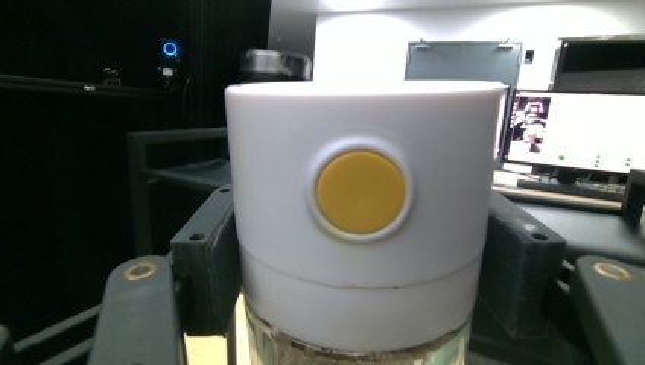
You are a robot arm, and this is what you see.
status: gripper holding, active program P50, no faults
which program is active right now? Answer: The active program is P50.
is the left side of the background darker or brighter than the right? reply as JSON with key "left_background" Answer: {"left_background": "darker"}
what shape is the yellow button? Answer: round, like a disc
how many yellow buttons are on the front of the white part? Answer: There is one yellow button.
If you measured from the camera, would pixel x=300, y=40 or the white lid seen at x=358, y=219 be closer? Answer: white lid seen at x=358, y=219
